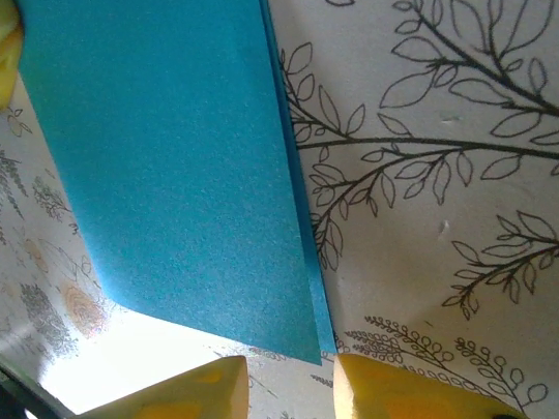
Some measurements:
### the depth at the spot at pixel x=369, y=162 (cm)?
7.0 cm

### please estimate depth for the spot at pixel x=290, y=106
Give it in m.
0.075 m

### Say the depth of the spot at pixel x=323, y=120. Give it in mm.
72 mm

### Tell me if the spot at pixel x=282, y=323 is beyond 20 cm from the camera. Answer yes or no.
no

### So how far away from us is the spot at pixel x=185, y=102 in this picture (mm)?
90 mm

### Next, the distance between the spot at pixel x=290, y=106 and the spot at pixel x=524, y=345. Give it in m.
0.058 m

